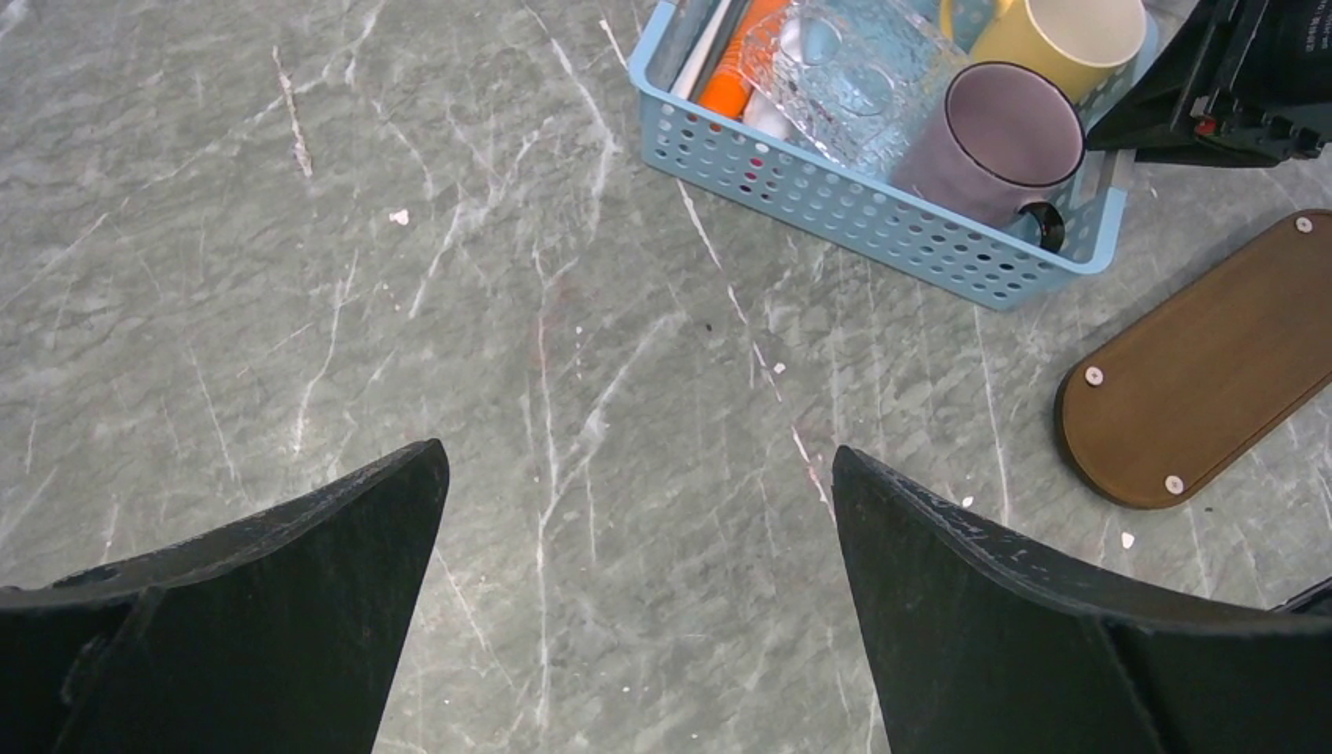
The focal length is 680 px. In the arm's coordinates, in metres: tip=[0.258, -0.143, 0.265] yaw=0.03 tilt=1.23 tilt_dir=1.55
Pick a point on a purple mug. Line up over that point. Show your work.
Purple mug: at (996, 150)
Going straight down, the gripper lands at: (598, 556)
Gap right in the image ≈ 0.223 m
Gap up in the image ≈ 0.230 m
Image right, in the arm's axes = (cos(yaw), sin(yaw)) = (cos(0.03), sin(0.03)) = (1.000, 0.030)
Image up, in the arm's axes = (-sin(yaw), cos(yaw)) = (-0.030, 1.000)
Move = gap right × image right + gap up × image up = 0.223 × (1.000, 0.030) + 0.230 × (-0.030, 1.000) = (0.216, 0.237) m
New position = tip + move = (0.258, -0.143) + (0.216, 0.237) = (0.474, 0.094) m
Length of the move = √(0.216² + 0.237²) = 0.321 m
Already lined up (within 0.02 m)? 0.321 ≥ 0.02, so no
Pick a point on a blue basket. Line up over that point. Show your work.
Blue basket: at (982, 263)
Going straight down, the gripper lands at: (598, 556)
Gap right in the image ≈ 0.221 m
Gap up in the image ≈ 0.170 m
Image right, in the arm's axes = (cos(yaw), sin(yaw)) = (cos(0.03), sin(0.03)) = (1.000, 0.030)
Image up, in the arm's axes = (-sin(yaw), cos(yaw)) = (-0.030, 1.000)
Move = gap right × image right + gap up × image up = 0.221 × (1.000, 0.030) + 0.170 × (-0.030, 1.000) = (0.216, 0.177) m
New position = tip + move = (0.258, -0.143) + (0.216, 0.177) = (0.474, 0.034) m
Length of the move = √(0.216² + 0.177²) = 0.279 m
Already lined up (within 0.02 m)? 0.279 ≥ 0.02, so no
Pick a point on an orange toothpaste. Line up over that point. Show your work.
Orange toothpaste: at (728, 90)
Going straight down, the gripper lands at: (598, 556)
Gap right in the image ≈ 0.071 m
Gap up in the image ≈ 0.296 m
Image right, in the arm's axes = (cos(yaw), sin(yaw)) = (cos(0.03), sin(0.03)) = (1.000, 0.030)
Image up, in the arm's axes = (-sin(yaw), cos(yaw)) = (-0.030, 1.000)
Move = gap right × image right + gap up × image up = 0.071 × (1.000, 0.030) + 0.296 × (-0.030, 1.000) = (0.062, 0.298) m
New position = tip + move = (0.258, -0.143) + (0.062, 0.298) = (0.320, 0.155) m
Length of the move = √(0.062² + 0.298²) = 0.304 m
Already lined up (within 0.02 m)? 0.304 ≥ 0.02, so no
